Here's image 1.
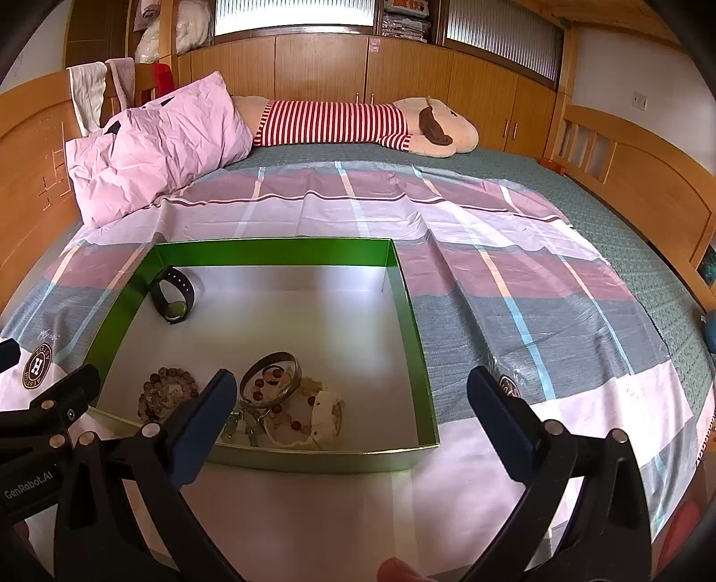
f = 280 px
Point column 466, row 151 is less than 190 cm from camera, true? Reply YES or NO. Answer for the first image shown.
YES.
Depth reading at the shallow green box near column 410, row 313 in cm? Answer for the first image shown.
20.4 cm.
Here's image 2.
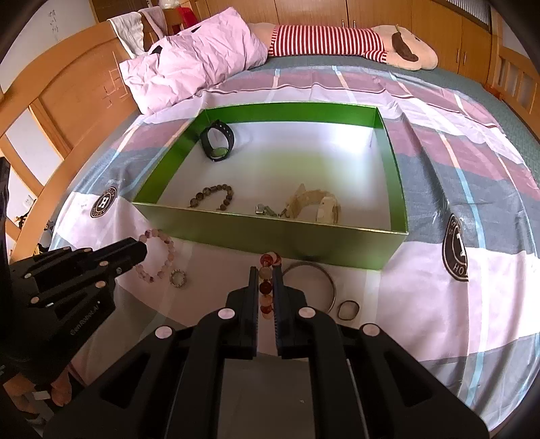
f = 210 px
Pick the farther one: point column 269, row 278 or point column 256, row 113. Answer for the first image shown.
Point column 256, row 113.
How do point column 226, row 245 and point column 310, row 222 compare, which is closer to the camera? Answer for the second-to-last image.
Point column 226, row 245.
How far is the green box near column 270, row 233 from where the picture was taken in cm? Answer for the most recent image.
17.4 cm.
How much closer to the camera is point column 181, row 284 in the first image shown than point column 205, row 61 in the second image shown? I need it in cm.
28.0 cm.
